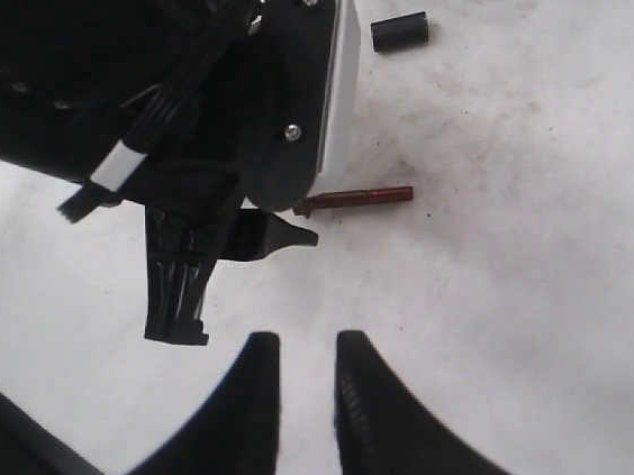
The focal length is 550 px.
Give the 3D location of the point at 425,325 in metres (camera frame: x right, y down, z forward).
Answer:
(0.063, 0.051, 0.324)

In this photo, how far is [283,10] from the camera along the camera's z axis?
0.169m

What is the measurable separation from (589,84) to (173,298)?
0.847ft

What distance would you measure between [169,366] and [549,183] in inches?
10.18

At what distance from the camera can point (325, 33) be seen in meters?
0.165

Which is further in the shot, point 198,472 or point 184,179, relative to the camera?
point 184,179

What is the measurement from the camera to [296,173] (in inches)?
6.33

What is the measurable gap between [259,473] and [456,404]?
0.867ft

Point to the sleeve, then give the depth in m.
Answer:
(399, 32), 0.331 m

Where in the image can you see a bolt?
[352, 201]

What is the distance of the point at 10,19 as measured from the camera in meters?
0.129

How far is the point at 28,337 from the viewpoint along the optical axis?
1.262ft

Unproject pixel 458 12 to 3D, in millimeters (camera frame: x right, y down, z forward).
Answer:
(87, -139, 338)

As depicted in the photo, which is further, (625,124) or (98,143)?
(625,124)

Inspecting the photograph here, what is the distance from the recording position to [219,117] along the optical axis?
173 mm

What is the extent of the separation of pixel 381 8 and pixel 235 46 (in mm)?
210

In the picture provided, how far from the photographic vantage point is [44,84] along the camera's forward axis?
0.482 feet

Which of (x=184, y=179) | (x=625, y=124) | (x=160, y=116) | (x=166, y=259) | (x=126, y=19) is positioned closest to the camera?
(x=126, y=19)

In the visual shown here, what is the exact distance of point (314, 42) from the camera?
0.165 meters
